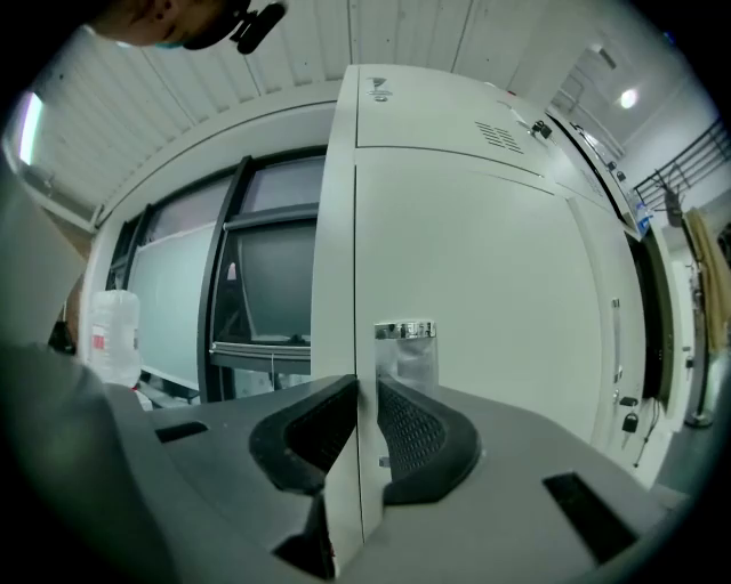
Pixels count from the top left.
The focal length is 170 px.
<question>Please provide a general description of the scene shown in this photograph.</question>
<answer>A wide-angle view from a gripper shows its two dark, textured fingers in front of a tall white cabinet. Dark-framed window panels stand to the left, and garments hang at the far right. Part of a person's head is visible at the top edge.</answer>
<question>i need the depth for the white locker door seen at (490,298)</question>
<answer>0.120 m</answer>
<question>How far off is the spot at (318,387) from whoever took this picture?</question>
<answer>0.087 m</answer>
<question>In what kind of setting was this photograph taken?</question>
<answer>An indoor room with lockers</answer>
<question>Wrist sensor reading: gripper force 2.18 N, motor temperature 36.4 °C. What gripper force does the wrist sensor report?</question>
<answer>The reported gripper force is 2.18 N.</answer>
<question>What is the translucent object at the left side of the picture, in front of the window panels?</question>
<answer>A large plastic bottle</answer>
